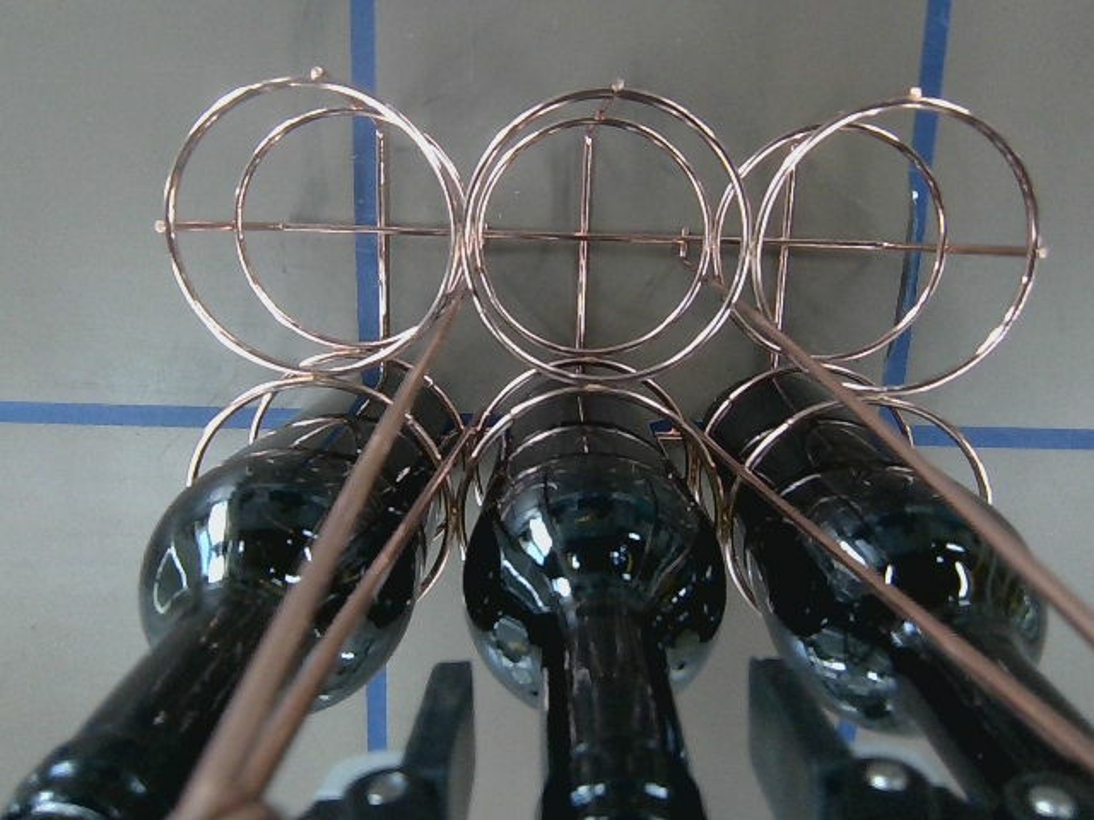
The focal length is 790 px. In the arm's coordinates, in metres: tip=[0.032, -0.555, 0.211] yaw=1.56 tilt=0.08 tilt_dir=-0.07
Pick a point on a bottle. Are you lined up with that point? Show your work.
Bottle: pixel (594, 573)
Where the gripper would land: (580, 457)
Offset right in the picture: about -0.002 m
Offset up in the picture: about 0.016 m (measured in the arm's xy plane; from this camera angle, the point appears below the landing spot)
Picture right, in the arm's axes = (cos(yaw), sin(yaw)) = (cos(1.56), sin(1.56)) = (0.011, 1.000)
Picture up, in the arm's axes = (-sin(yaw), cos(yaw)) = (-1.000, 0.011)
Move = offset right * picture right + offset up * picture up = -0.002 * (0.011, 1.000) + 0.016 * (-1.000, 0.011) = (-0.016, -0.002) m
Target = tip + move = (0.032, -0.555) + (-0.016, -0.002) = (0.016, -0.557) m
Distance to move = sqrt((-0.016)^2 + (-0.002)^2) = 0.016 m
Lined up (within 0.02 m)? 0.016 < 0.02, so yes
